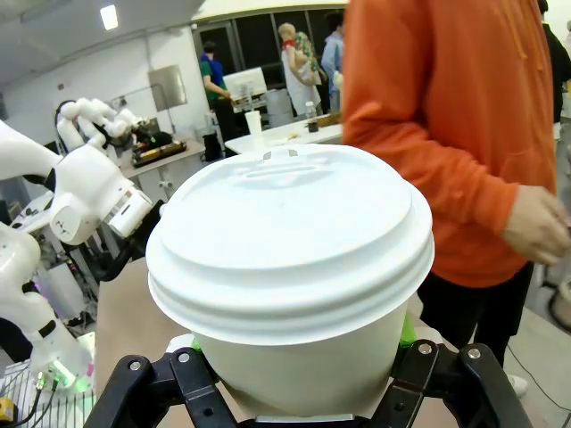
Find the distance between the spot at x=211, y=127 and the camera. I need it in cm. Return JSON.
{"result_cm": 528}
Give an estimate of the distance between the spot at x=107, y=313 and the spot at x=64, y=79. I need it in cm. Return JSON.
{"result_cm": 568}
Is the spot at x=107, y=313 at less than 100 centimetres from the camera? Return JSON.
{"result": true}
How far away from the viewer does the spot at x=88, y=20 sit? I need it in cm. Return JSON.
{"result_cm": 308}
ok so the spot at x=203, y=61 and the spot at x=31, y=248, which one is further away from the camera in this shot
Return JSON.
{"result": "spot at x=203, y=61"}
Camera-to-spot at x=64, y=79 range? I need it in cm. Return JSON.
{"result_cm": 436}
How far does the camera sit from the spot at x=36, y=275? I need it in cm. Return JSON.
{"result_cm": 177}
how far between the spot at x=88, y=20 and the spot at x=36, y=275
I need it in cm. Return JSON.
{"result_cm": 336}
